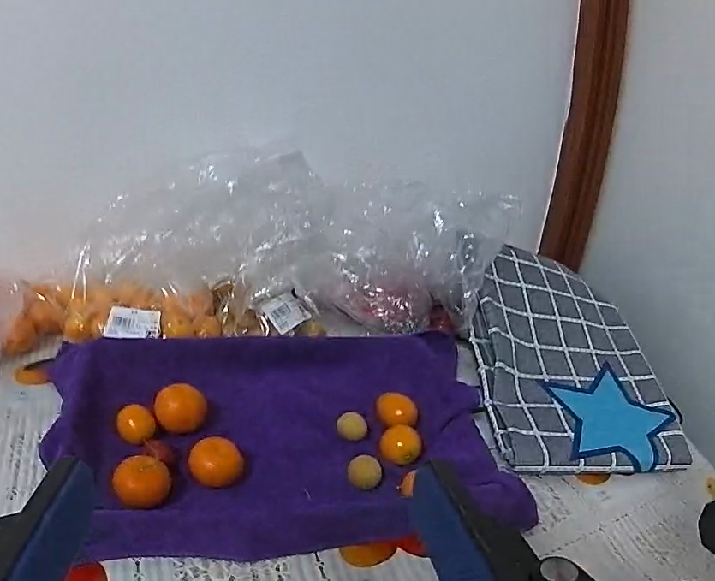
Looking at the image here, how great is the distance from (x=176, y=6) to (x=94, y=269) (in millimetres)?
303

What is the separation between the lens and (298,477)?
39.4 centimetres

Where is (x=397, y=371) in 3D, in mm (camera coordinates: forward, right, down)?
(524, 41, 81)

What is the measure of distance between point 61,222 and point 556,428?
1.889 ft

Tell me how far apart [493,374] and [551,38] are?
0.512m

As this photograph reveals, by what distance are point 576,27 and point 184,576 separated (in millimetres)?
854

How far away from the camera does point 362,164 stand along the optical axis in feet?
2.179

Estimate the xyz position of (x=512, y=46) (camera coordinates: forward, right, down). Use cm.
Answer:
(67.1, 23.2, -34.3)

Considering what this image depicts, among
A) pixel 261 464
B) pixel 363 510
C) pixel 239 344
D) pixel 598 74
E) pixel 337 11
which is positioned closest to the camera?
pixel 363 510

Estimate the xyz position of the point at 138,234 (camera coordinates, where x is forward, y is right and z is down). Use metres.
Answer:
(0.532, -0.234, -0.063)

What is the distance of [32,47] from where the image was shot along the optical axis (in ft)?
1.425

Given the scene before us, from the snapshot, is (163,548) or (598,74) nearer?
(163,548)

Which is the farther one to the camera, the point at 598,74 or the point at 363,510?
the point at 598,74

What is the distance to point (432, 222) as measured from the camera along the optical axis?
0.538 meters

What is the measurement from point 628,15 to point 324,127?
0.515 m

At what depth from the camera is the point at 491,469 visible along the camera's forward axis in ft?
1.294

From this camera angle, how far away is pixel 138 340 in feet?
1.508

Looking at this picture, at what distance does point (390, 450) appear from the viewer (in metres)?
0.415

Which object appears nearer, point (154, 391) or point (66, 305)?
point (154, 391)

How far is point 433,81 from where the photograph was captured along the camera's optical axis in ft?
2.134

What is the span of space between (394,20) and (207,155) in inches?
11.24

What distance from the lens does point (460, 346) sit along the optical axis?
61.5 centimetres

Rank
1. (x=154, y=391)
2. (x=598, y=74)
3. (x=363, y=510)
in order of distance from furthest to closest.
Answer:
(x=598, y=74)
(x=154, y=391)
(x=363, y=510)
